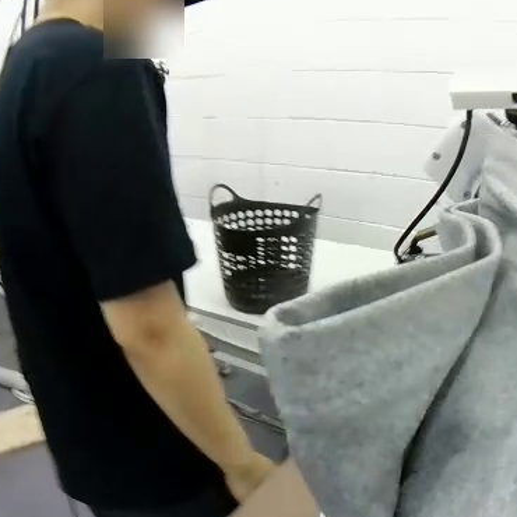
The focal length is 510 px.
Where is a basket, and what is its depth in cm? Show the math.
Pixel: (266, 239)
Opposite edges: (254, 314), (265, 202)
Span in pixels = √((265 − 254)² + (314 − 202)²) = 113 px
True span ≈ 23.7 cm
Distance from the camera = focal length × true span ÷ span in pixels = 510 × 23.7 ÷ 113 = 107.0 cm
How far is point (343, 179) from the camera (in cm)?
183.7
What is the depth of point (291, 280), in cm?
105.1
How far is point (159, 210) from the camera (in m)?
0.46
